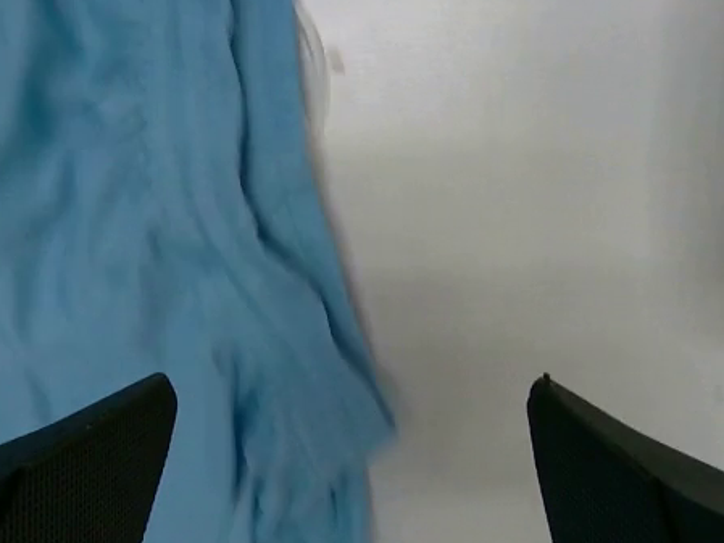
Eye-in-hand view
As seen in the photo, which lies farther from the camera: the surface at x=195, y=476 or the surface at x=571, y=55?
the surface at x=195, y=476
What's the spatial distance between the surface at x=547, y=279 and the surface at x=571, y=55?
10.9 centimeters
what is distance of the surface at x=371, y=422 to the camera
34.3 centimeters
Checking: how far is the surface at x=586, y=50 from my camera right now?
30.6 centimeters
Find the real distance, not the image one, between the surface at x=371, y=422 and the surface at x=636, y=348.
14.7 centimeters
